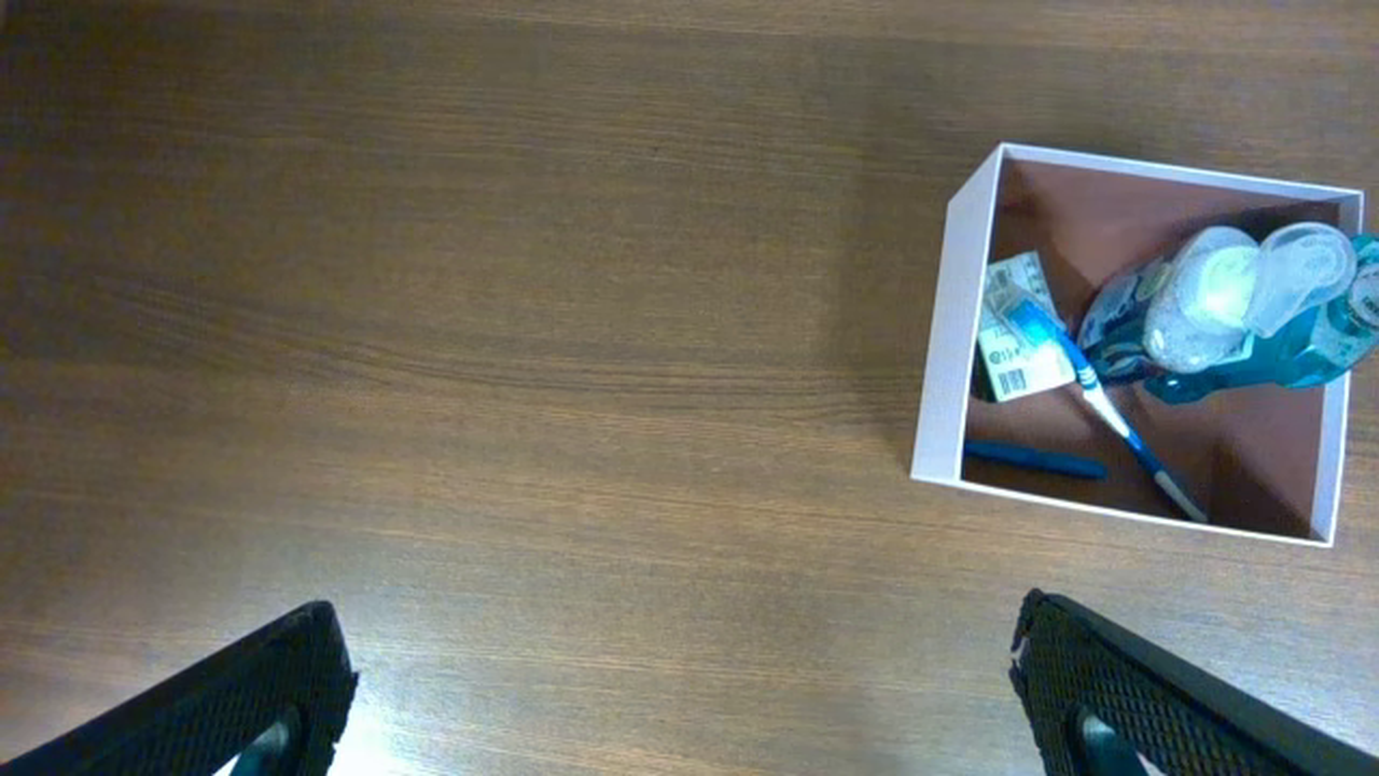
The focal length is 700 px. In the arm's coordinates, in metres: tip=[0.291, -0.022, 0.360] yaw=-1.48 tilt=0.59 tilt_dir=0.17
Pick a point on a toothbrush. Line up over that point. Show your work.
Toothbrush: at (1022, 313)
Where the gripper would land: (721, 513)
Gap right in the image ≈ 0.182 m
Gap up in the image ≈ 0.123 m
Image right, in the arm's axes = (cos(yaw), sin(yaw)) = (cos(-1.48), sin(-1.48)) = (0.091, -0.996)
Image up, in the arm's axes = (-sin(yaw), cos(yaw)) = (0.996, 0.091)
Move = gap right · image right + gap up · image up = 0.182 · (0.091, -0.996) + 0.123 · (0.996, 0.091) = (0.139, -0.170) m
Goal = tip + move = (0.291, -0.022) + (0.139, -0.170) = (0.430, -0.192) m
Length of the move = √(0.139² + (-0.170)²) = 0.220 m
Lined up already (within 0.02 m)? 0.220 ≥ 0.02, so no
